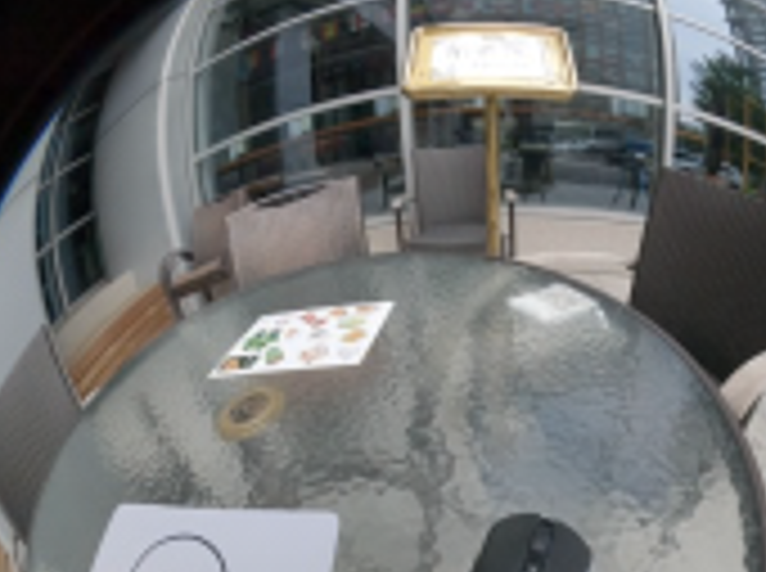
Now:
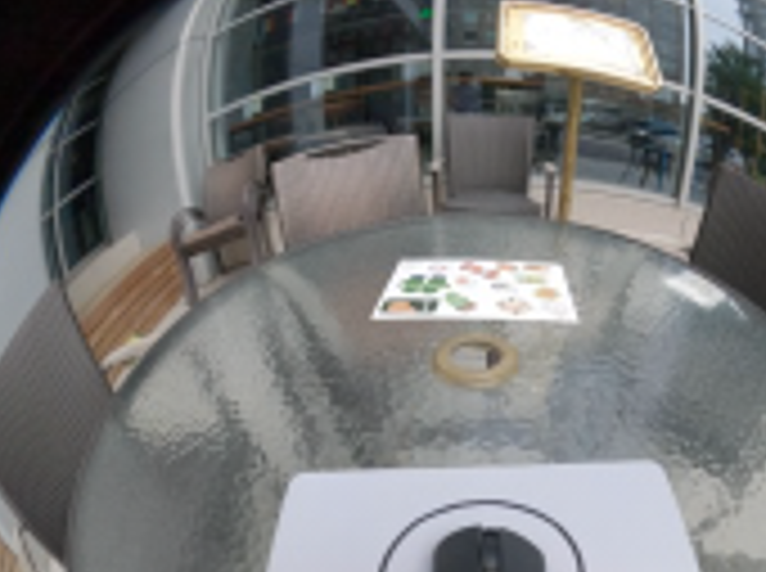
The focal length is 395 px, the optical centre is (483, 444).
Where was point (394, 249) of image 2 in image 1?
[265, 305]
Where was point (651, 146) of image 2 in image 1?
[627, 164]
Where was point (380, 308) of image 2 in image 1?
[218, 367]
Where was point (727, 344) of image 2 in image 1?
[548, 364]
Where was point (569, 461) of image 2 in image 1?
[261, 509]
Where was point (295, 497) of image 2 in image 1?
[114, 522]
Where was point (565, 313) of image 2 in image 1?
[356, 354]
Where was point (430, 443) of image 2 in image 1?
[184, 488]
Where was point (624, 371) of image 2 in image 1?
[372, 413]
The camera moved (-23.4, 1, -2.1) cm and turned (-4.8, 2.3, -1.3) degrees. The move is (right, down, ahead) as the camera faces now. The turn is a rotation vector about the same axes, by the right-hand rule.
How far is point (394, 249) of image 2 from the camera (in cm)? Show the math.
In image 1: (265, 305)
Lens distortion: too large to triangulate
Depth by eye ≈ 51.8 cm
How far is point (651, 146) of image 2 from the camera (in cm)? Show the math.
In image 1: (627, 164)
Lens distortion: too large to triangulate
Depth by eye ≈ 211.1 cm
